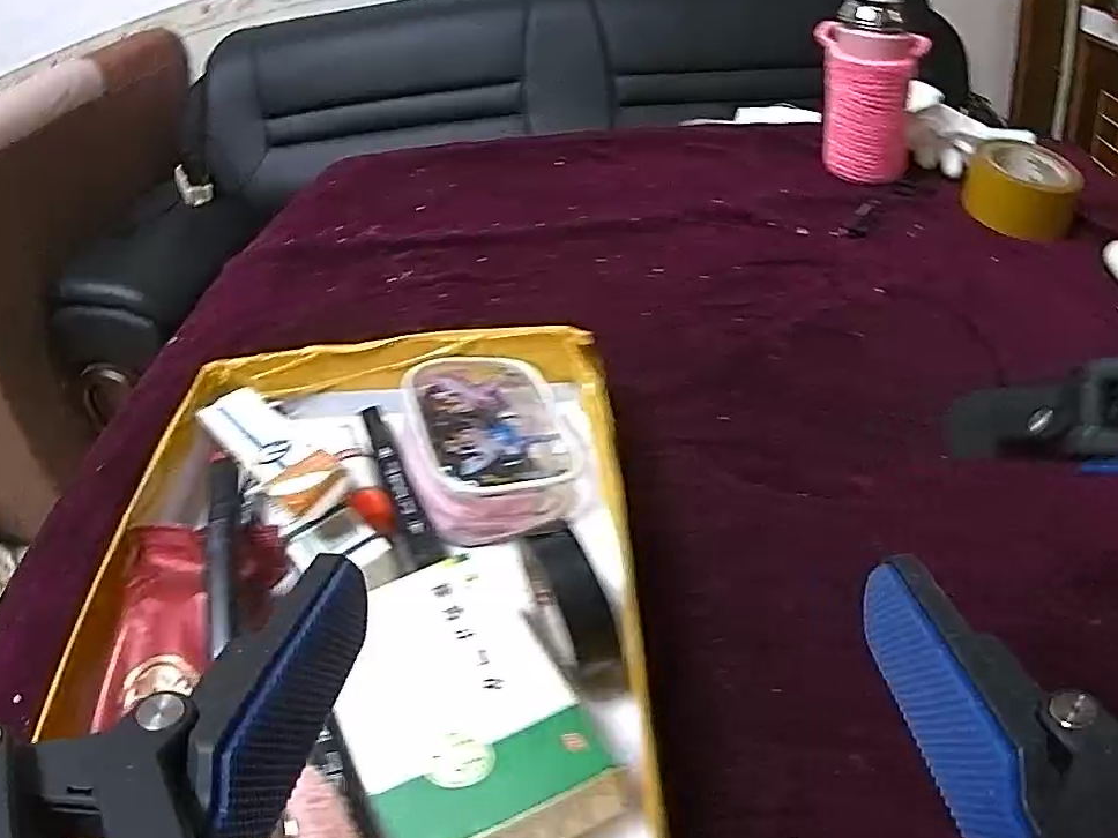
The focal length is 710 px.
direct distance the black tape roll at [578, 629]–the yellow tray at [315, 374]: 9.1 in.
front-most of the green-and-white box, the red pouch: The green-and-white box.
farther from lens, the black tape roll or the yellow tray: The yellow tray.
